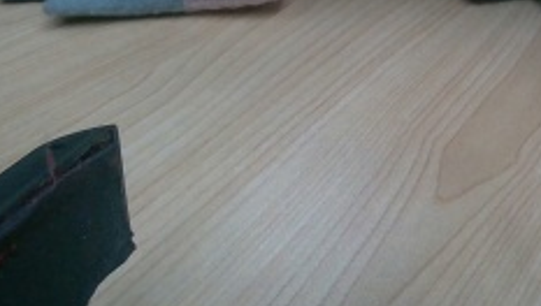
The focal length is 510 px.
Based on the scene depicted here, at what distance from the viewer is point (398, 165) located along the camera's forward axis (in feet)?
0.549

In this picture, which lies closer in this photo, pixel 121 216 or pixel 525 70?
pixel 121 216

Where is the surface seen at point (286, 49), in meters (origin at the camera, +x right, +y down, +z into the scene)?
(0.008, -0.046, 0.223)

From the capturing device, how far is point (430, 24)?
0.230 metres

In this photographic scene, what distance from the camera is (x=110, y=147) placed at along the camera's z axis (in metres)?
0.089

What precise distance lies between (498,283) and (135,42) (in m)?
0.182

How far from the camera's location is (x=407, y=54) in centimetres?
21.3

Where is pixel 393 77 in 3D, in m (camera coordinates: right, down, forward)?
(0.051, -0.031, 0.202)

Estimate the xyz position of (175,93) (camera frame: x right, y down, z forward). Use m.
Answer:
(-0.038, -0.024, 0.206)

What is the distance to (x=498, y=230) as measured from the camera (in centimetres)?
14.6

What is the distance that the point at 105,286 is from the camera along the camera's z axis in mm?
146

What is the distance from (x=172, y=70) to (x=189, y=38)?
26 millimetres

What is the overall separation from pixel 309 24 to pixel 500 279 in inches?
5.83

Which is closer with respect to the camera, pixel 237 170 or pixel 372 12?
pixel 237 170

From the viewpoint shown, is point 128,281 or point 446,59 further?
point 446,59

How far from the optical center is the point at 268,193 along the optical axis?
16.5 cm

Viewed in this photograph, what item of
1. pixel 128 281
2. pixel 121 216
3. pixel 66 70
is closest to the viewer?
pixel 121 216

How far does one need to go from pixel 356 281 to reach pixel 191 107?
0.317ft

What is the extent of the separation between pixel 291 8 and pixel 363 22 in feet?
0.125

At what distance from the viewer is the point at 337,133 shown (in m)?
0.182

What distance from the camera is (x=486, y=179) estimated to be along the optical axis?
0.160 meters

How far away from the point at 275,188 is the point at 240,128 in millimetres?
33

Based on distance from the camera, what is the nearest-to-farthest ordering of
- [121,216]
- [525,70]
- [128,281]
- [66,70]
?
[121,216], [128,281], [525,70], [66,70]
